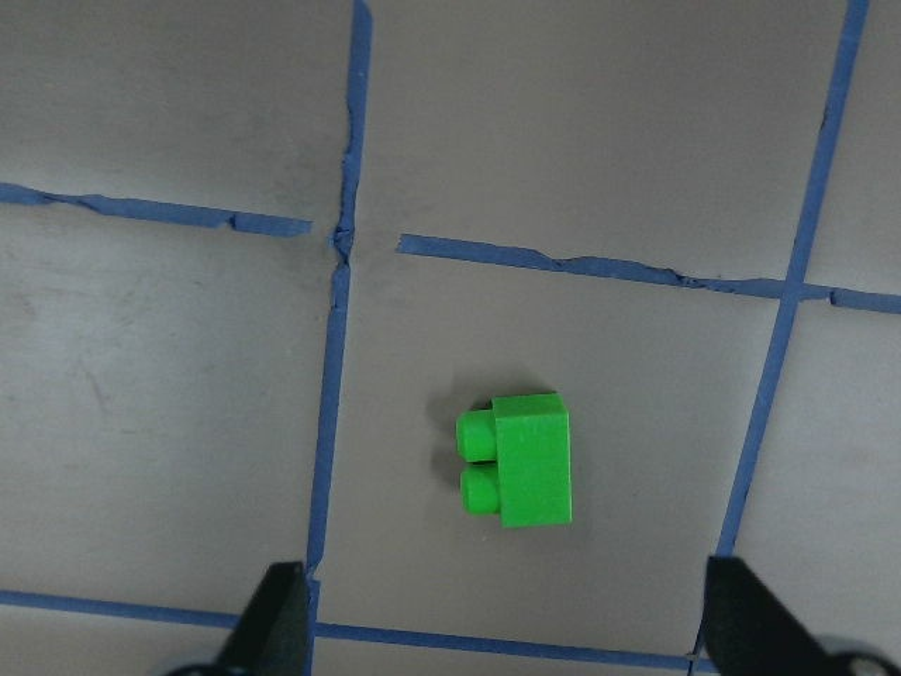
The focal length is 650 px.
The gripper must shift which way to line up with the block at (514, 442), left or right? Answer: Right
